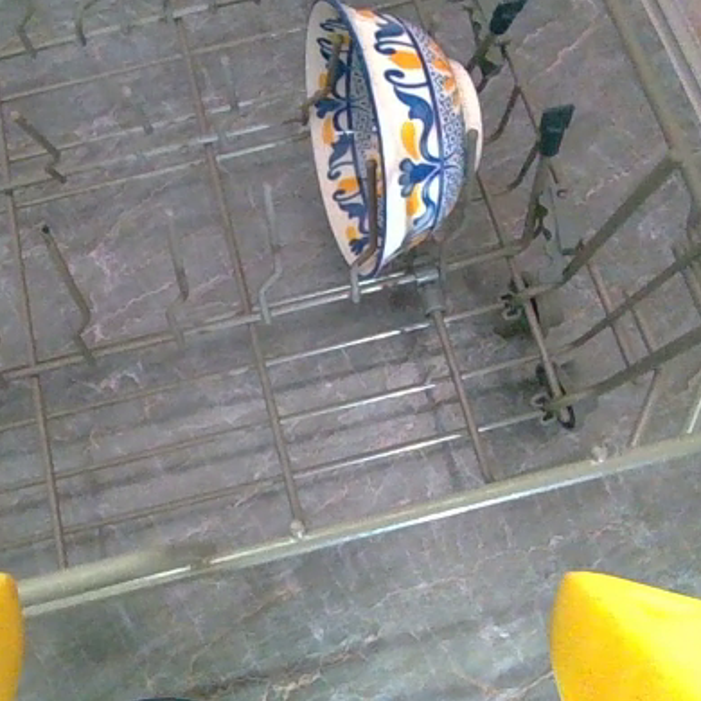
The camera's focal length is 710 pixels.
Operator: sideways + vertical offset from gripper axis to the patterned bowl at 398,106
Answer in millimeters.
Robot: right 41; up 38
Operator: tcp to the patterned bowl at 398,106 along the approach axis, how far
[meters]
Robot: 0.201
